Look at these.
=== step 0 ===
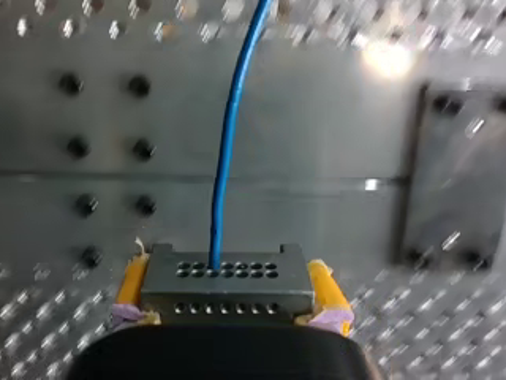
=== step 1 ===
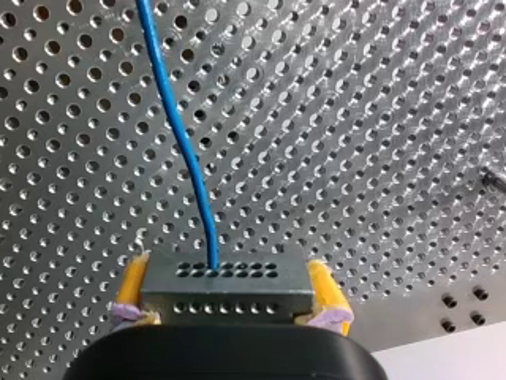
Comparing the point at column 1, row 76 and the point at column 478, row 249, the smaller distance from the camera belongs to the point at column 1, row 76.
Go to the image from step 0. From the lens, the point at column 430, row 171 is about 239 mm away.
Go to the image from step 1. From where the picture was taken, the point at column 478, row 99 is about 353 mm away.
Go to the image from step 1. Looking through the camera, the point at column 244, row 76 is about 312 mm away.
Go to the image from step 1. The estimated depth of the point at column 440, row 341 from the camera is 455 mm.
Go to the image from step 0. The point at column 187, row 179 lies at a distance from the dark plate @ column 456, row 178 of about 131 mm.
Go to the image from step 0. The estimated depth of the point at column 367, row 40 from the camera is 218 mm.
